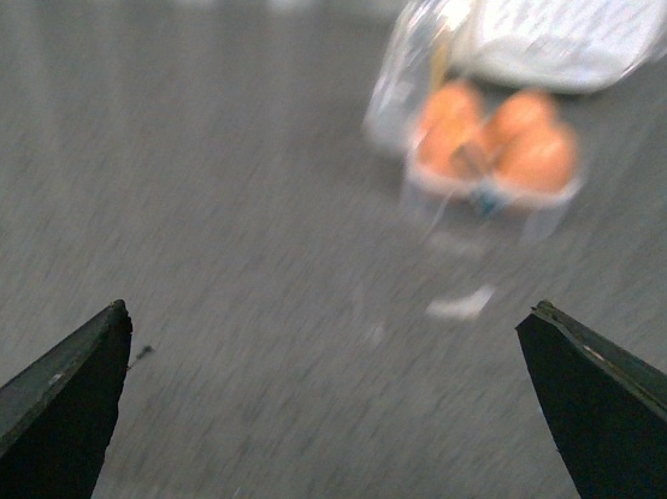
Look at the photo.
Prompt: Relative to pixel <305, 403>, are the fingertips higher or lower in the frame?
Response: The fingertips are higher in the frame.

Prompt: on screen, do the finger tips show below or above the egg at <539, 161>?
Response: In the photo, the finger tips are below the egg at <539, 161>.

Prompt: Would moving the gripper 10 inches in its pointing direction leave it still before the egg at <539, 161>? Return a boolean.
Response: false

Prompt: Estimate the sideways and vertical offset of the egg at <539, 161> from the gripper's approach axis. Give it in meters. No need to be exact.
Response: You'd move 0.14 meters right and 0.04 meters down.

